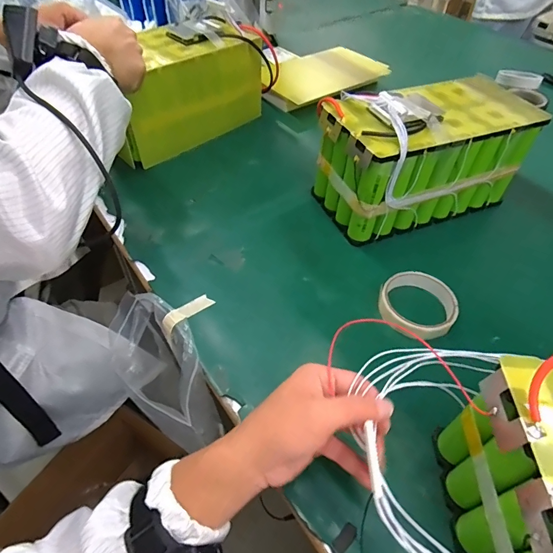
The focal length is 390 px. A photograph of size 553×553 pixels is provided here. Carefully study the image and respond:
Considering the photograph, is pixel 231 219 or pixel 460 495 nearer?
pixel 460 495

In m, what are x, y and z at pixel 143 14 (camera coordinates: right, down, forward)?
(-0.340, -0.668, 0.993)

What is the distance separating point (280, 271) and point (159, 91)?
1.081 feet

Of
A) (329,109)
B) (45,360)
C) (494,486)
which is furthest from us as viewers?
(45,360)

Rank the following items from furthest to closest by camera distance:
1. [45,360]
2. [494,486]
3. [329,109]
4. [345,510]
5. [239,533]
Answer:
[239,533] → [45,360] → [329,109] → [345,510] → [494,486]

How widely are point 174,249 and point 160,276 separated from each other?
5.1cm

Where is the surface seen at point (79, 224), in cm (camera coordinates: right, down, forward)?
(-18.9, -5.0, 37.5)

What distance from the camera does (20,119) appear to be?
1.135ft

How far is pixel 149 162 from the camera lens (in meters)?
0.647

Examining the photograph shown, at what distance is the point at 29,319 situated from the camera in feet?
1.949

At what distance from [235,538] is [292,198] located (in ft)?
1.835

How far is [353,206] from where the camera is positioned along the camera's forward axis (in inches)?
20.14

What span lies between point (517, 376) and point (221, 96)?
61.1 cm

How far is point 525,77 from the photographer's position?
833 millimetres

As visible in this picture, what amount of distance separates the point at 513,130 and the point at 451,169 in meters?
0.088

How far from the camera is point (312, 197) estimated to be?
0.606m

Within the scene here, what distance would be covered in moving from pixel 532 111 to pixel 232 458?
0.570 metres

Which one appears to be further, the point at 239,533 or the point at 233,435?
the point at 239,533

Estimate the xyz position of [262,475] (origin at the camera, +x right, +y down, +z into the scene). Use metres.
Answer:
(-0.010, 0.144, 0.281)

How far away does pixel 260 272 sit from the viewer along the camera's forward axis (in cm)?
51.6

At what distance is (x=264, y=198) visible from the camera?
615 millimetres

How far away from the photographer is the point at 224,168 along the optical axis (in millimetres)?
661

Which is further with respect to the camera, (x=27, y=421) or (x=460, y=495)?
(x=27, y=421)
